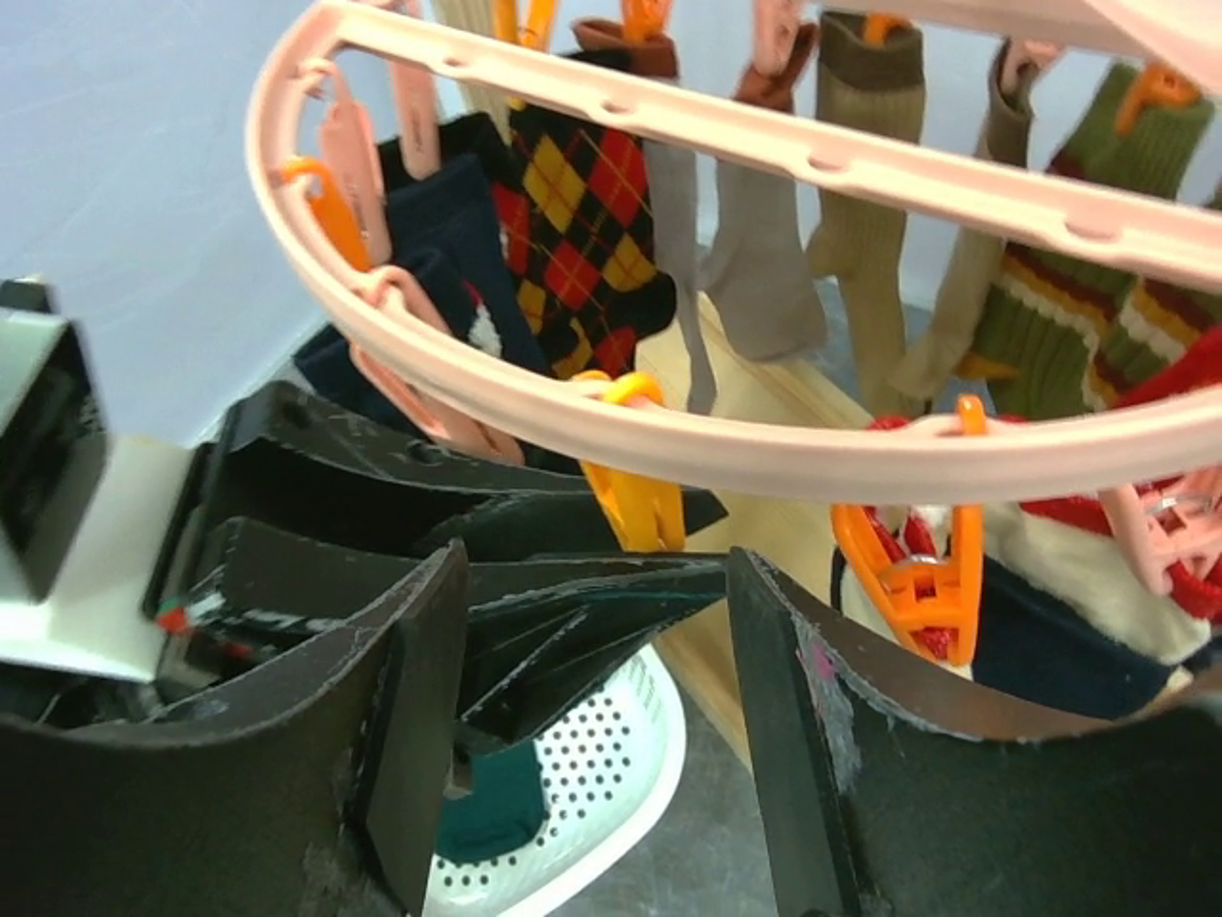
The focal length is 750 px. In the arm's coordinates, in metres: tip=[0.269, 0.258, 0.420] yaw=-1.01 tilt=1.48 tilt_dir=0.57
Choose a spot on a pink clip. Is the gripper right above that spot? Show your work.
Pink clip: at (443, 425)
Spot straight below the gripper: (710, 850)
Gap right in the picture: about -0.050 m
Gap up in the picture: about 0.062 m
Picture right, in the arm's axes = (cos(yaw), sin(yaw)) = (cos(-1.01), sin(-1.01)) = (0.532, -0.847)
Picture up, in the arm's axes = (-sin(yaw), cos(yaw)) = (0.847, 0.532)
Move = gap right * picture right + gap up * picture up = -0.050 * (0.532, -0.847) + 0.062 * (0.847, 0.532) = (0.026, 0.075) m
Target = tip + move = (0.269, 0.258) + (0.026, 0.075) = (0.295, 0.333) m
Distance to move = sqrt(0.026^2 + 0.075^2) = 0.079 m
Lined up (within 0.02 m)? 0.079 >= 0.02, so no
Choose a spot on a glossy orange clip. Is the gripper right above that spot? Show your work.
Glossy orange clip: at (1159, 86)
Spot straight below the gripper: (710, 850)
Gap right in the picture: about 0.233 m
Gap up in the picture: about 0.242 m
Picture right, in the arm's axes = (cos(yaw), sin(yaw)) = (cos(-1.01), sin(-1.01)) = (0.532, -0.847)
Picture up, in the arm's axes = (-sin(yaw), cos(yaw)) = (0.847, 0.532)
Move = gap right * picture right + gap up * picture up = 0.233 * (0.532, -0.847) + 0.242 * (0.847, 0.532) = (0.329, -0.069) m
Target = tip + move = (0.269, 0.258) + (0.329, -0.069) = (0.598, 0.189) m
Distance to move = sqrt(0.329^2 + (-0.069)^2) = 0.336 m
Lined up (within 0.02 m)? 0.336 >= 0.02, so no
